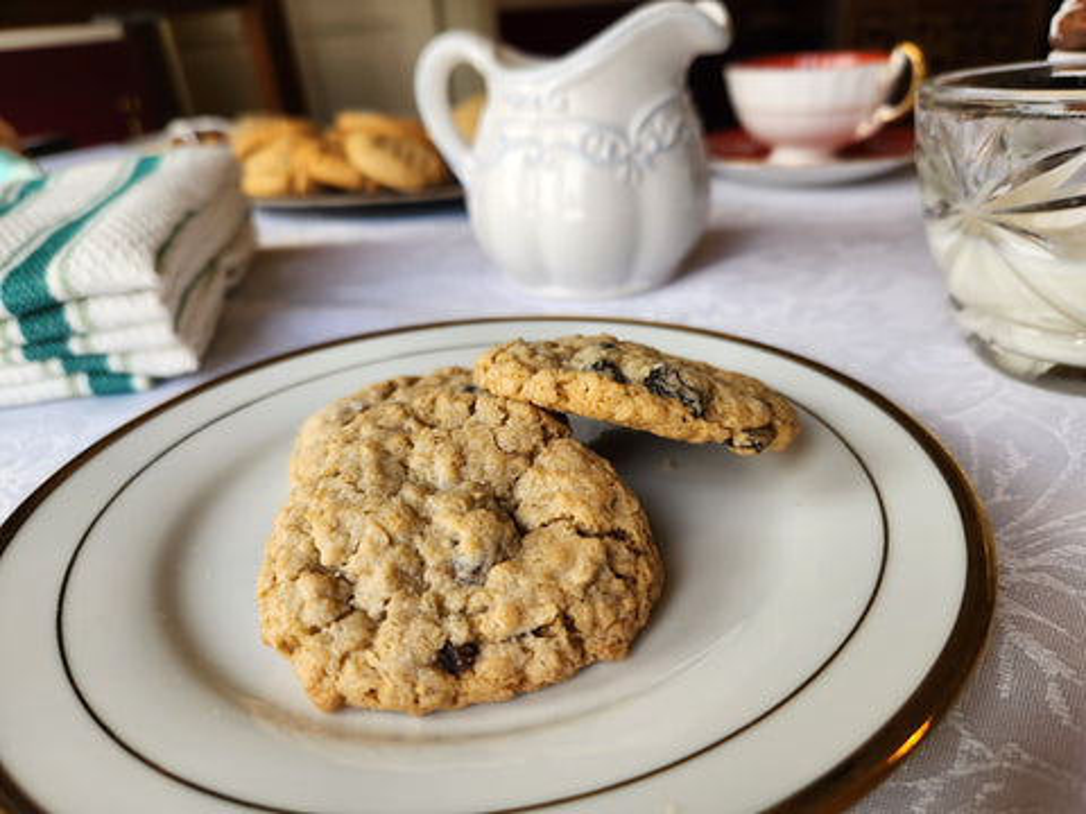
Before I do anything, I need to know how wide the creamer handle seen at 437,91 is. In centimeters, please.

3.5 cm.

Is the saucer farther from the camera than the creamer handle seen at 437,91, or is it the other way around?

The saucer.

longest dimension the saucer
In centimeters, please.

12.3 cm.

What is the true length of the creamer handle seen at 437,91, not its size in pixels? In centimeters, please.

7.1 cm.

